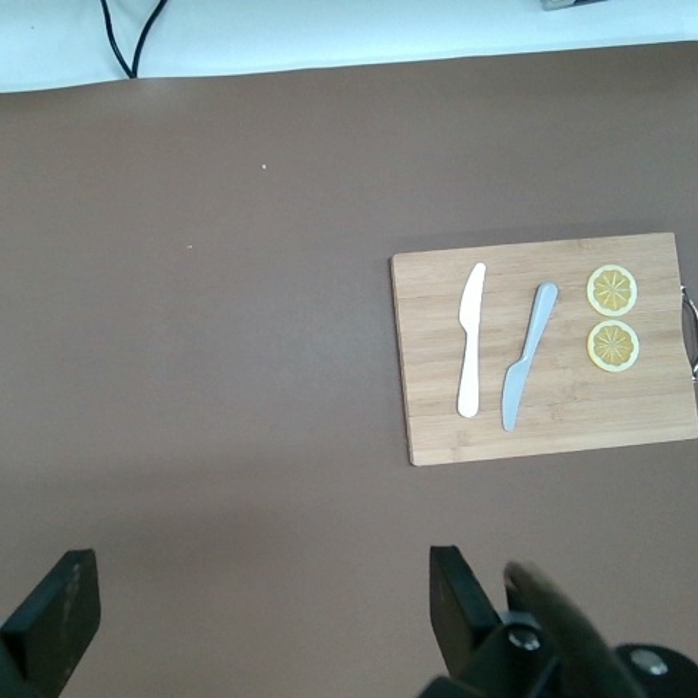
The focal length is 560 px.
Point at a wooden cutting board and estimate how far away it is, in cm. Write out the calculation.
Location: (576, 407)
Endpoints: (402, 360), (682, 333)
Span in pixels = √((682 − 402)² + (360 − 333)²) = 281 px
Physical span ≈ 32.7 cm
Distance from the camera = focal length × physical span ÷ span in pixels = 560 × 32.7 ÷ 281 = 65.2 cm
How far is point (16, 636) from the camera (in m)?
0.113
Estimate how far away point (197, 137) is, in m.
0.651
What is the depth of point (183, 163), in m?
0.649
